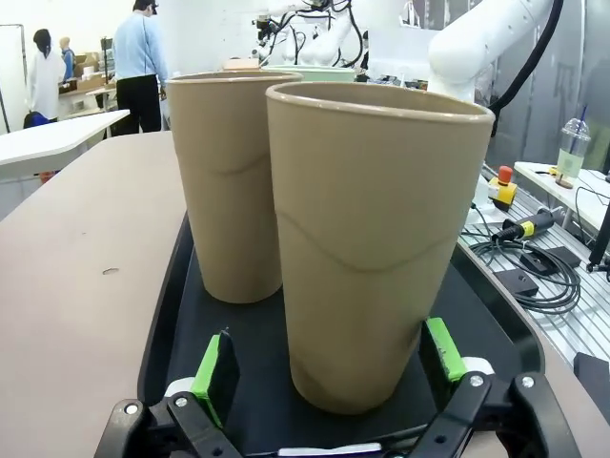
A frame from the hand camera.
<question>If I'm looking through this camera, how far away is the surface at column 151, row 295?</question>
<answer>25.8 cm</answer>
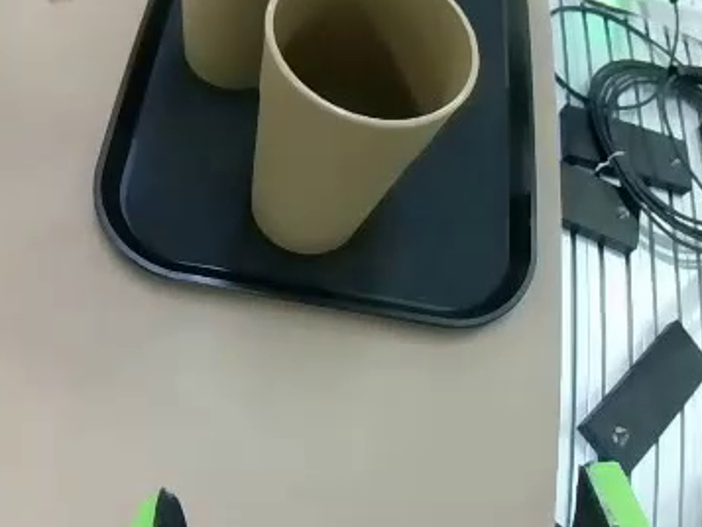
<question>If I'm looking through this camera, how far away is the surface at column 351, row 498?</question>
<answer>36.5 cm</answer>
